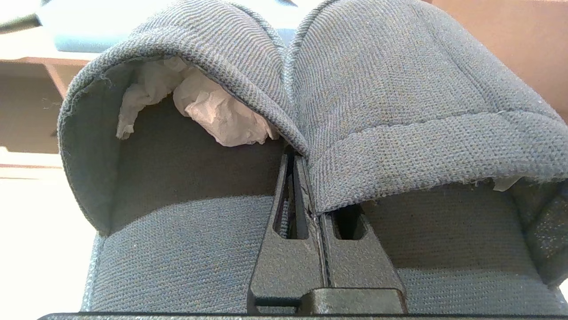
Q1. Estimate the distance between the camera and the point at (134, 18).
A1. 597 millimeters

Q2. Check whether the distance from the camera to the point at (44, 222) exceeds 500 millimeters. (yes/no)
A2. yes

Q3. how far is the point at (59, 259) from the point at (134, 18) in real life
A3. 639 millimeters

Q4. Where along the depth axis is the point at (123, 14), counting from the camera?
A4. 600 millimeters

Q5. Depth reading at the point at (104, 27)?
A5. 608 millimeters

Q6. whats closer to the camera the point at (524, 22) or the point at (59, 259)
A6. the point at (59, 259)

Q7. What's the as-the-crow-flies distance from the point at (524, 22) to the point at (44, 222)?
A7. 1774 millimeters

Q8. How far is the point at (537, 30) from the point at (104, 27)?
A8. 1476 millimeters

